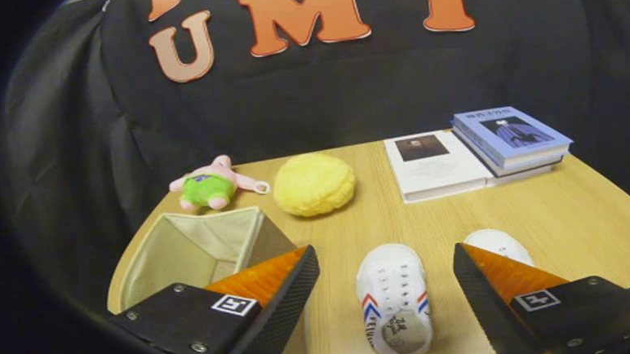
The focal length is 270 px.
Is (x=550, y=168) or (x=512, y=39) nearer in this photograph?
(x=550, y=168)

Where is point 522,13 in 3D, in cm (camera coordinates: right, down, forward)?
(61.3, -60.1, 49.1)

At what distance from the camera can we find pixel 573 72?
0.528 meters

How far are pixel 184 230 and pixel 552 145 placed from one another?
652mm

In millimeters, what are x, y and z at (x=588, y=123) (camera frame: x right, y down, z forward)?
(996, -215, 578)

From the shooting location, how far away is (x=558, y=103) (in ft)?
2.012

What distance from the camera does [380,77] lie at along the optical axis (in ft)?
2.417

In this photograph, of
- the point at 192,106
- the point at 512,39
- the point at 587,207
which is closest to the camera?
the point at 587,207

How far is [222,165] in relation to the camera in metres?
0.749

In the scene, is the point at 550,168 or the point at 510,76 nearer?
the point at 550,168

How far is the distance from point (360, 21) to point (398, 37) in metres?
0.127

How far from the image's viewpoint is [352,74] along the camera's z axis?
2.458 feet

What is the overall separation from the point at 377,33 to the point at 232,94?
1.708ft

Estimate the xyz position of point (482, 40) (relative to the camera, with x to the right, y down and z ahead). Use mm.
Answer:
(485, -484, 593)

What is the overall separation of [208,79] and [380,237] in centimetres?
81.3

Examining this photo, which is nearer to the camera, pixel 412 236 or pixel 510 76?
pixel 412 236

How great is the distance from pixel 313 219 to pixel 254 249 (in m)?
0.255

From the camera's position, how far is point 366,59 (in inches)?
28.06

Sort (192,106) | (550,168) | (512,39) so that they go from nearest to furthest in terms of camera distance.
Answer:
1. (550,168)
2. (512,39)
3. (192,106)

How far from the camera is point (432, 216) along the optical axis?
1.361 feet

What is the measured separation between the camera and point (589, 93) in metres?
0.533

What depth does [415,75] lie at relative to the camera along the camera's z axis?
711mm

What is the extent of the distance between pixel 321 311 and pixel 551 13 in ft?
3.671
